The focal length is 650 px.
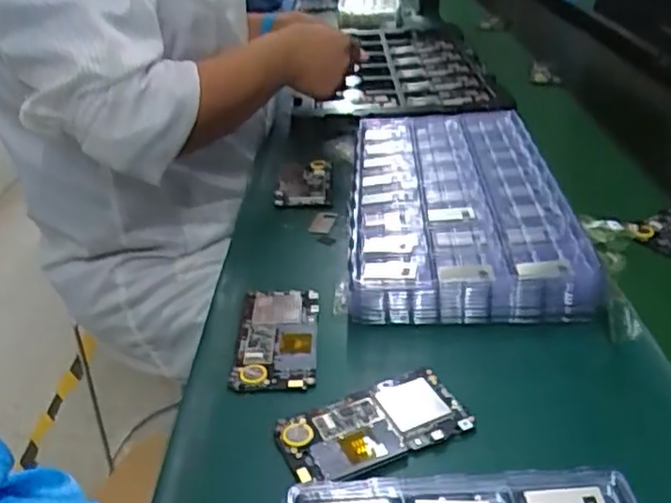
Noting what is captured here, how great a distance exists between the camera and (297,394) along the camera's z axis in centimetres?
47.8

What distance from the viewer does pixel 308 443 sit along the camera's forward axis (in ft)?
1.396

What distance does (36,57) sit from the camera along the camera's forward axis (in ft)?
1.945

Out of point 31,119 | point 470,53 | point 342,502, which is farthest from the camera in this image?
point 470,53

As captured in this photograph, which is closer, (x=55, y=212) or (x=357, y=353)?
(x=357, y=353)

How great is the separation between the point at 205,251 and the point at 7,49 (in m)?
0.325

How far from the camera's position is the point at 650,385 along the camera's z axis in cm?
45.2

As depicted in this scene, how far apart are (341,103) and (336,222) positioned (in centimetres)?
35.9

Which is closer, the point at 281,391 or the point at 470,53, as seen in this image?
the point at 281,391

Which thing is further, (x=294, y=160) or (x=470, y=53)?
(x=470, y=53)

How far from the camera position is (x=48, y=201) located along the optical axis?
0.801 metres

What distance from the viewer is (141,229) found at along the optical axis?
0.816m

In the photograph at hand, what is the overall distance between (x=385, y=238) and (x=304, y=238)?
10.8 cm

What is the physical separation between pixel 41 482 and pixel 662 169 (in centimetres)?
122.1

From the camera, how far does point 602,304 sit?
53.4cm

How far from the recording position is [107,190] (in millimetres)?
774

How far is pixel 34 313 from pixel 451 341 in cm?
114.2

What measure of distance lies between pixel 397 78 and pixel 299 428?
840mm

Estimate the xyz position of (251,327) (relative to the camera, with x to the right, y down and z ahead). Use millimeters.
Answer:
(-70, 64, 540)

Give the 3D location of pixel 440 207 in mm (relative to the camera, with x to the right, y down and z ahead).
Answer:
(103, -43, 648)

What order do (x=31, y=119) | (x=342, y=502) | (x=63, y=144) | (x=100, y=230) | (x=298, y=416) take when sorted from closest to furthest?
(x=342, y=502) → (x=298, y=416) → (x=31, y=119) → (x=63, y=144) → (x=100, y=230)

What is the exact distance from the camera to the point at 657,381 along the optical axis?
17.74 inches

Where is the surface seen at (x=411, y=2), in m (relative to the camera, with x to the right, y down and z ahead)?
(0.189, -0.622, 1.667)
